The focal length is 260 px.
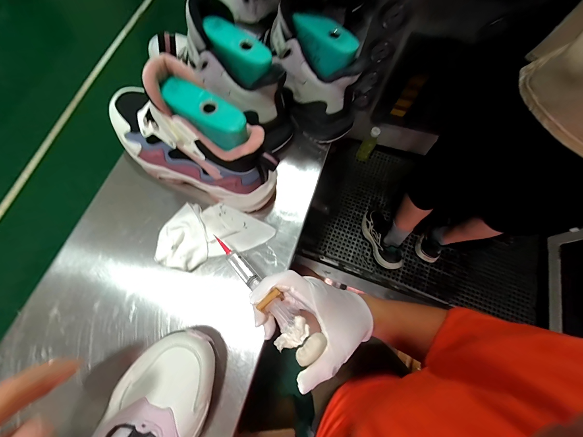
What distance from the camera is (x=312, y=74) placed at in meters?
0.315

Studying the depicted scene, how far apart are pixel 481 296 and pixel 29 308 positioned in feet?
4.477

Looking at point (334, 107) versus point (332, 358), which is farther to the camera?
point (334, 107)

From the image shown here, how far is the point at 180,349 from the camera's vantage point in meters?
0.255

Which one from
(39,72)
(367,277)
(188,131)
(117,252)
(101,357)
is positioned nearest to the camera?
(188,131)

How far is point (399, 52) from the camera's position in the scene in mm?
820

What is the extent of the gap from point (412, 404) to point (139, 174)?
1.480 ft

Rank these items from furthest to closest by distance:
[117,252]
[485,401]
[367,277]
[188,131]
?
[367,277] → [117,252] → [188,131] → [485,401]

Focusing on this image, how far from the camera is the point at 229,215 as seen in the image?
36.1cm

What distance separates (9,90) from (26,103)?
0.042m

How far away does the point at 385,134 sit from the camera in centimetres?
116.4

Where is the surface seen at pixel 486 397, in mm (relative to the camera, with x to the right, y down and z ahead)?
(153, 141, 201)

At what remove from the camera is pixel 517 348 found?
0.678 feet

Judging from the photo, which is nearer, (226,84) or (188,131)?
(188,131)

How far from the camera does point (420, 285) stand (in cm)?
109.0

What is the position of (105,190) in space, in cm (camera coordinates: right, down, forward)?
(-27.3, -4.1, 37.3)

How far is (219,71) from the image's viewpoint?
0.299 metres

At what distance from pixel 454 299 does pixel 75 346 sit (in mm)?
1215

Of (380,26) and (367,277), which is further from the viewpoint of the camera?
(367,277)

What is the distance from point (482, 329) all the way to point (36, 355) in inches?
19.53

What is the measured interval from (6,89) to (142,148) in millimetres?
659

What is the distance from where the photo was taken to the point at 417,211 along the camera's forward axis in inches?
33.28

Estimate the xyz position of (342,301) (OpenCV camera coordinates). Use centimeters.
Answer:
(5.6, 9.1, 27.9)
